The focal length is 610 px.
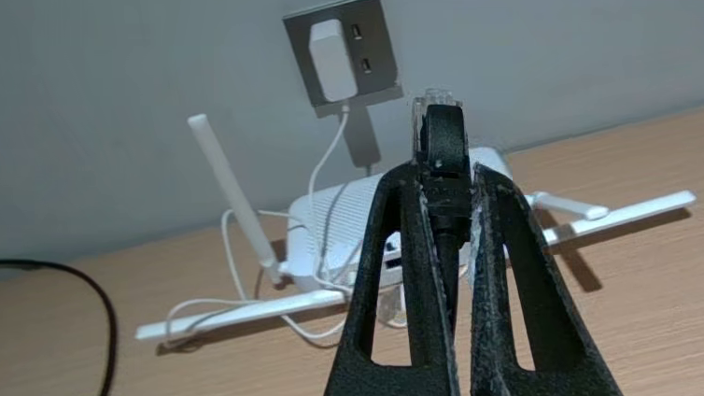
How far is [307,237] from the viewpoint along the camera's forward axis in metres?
0.525

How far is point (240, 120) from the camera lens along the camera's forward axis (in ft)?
1.916

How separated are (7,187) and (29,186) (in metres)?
0.020

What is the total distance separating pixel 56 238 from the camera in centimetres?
64.9

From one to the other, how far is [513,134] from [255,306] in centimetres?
30.0

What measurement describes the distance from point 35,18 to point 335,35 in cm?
25.7

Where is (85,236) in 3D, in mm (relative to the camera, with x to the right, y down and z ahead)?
(-275, 41, 648)

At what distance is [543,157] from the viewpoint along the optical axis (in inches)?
22.94

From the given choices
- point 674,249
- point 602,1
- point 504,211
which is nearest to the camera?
point 504,211

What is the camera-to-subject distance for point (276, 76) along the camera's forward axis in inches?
22.12

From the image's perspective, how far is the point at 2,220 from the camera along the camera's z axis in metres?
0.638

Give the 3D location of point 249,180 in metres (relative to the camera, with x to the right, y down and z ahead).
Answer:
(-0.101, -0.017, 0.615)

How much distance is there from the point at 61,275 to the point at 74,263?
0.055 ft

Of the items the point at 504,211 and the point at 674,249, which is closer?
the point at 504,211

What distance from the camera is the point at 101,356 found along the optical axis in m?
0.531

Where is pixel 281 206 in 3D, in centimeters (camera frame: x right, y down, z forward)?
(-7.2, 1.0, 63.2)

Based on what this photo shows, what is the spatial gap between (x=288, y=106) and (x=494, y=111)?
19.6 cm

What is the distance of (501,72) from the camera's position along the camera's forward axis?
1.835ft

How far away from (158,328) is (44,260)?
0.256 metres

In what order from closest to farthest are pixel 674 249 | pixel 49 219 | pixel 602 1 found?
1. pixel 674 249
2. pixel 602 1
3. pixel 49 219

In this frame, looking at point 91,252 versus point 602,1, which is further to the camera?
point 91,252

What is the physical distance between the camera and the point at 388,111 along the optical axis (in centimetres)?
57.6
